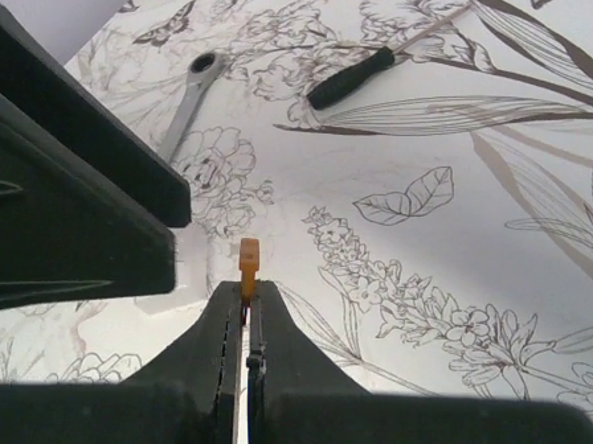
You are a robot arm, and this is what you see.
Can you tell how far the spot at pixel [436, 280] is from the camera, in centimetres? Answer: 30.8 cm.
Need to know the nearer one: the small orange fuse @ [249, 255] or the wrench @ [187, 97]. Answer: The small orange fuse.
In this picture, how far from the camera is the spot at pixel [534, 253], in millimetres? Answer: 295 mm.
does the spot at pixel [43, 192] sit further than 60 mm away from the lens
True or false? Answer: True.
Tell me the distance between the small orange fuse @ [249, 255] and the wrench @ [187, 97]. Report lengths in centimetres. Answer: 39.6 cm.
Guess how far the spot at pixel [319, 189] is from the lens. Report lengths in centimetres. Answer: 38.1 cm.
